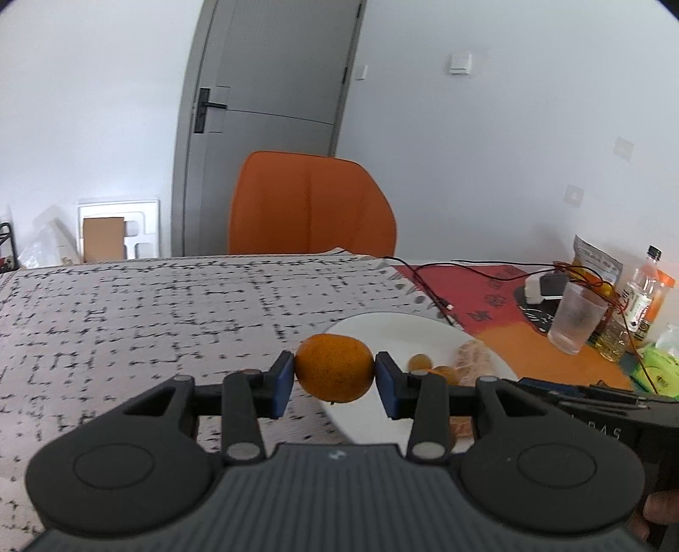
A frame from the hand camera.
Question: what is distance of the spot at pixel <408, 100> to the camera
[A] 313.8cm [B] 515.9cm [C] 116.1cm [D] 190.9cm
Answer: C

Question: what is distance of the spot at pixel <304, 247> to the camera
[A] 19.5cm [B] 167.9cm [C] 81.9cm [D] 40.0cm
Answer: C

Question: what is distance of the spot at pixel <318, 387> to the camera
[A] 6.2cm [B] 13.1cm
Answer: B

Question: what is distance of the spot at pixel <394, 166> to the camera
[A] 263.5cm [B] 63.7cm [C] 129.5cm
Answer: C

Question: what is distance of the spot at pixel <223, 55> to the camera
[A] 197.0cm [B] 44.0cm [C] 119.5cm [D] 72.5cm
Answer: C

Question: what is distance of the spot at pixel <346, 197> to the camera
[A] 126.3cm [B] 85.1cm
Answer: B

